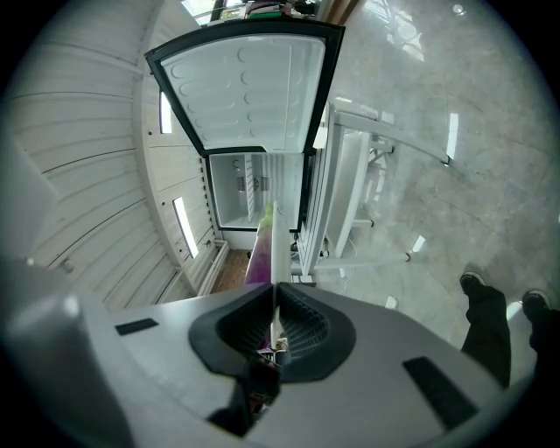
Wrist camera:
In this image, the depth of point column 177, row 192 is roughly 7.2 ft.
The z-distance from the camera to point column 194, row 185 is 9.1 ft.
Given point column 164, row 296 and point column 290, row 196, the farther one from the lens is point column 164, row 296.
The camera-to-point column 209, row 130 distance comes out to 1.2 ft.
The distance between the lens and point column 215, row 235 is 12.9 ft.
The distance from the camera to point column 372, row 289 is 3.4 ft.
